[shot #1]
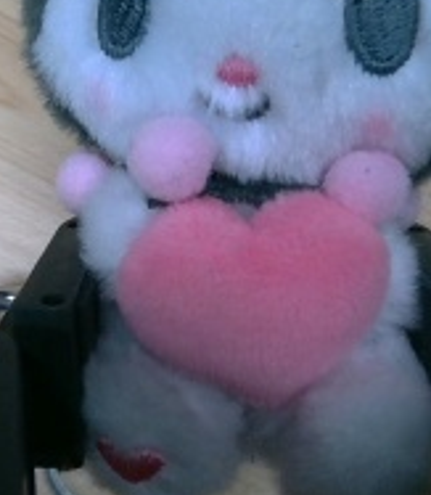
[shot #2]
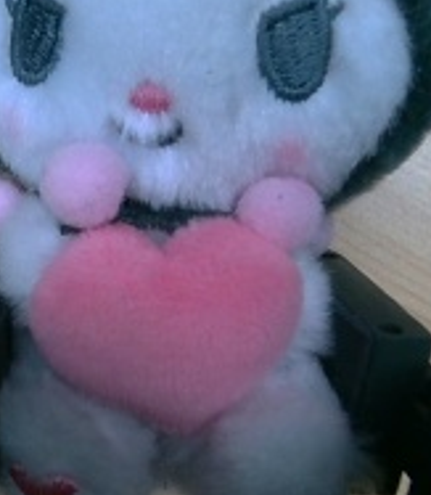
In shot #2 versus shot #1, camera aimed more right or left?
Right
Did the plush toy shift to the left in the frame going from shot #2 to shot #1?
No
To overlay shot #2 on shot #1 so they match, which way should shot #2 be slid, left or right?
Right
